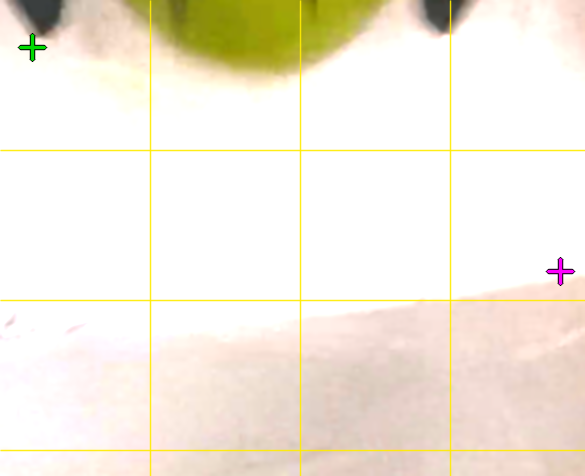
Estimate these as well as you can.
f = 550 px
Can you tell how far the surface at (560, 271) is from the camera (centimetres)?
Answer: around 17 cm
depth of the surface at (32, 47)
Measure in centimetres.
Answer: around 13 cm
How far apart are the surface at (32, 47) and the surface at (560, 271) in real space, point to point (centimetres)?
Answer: around 17 cm
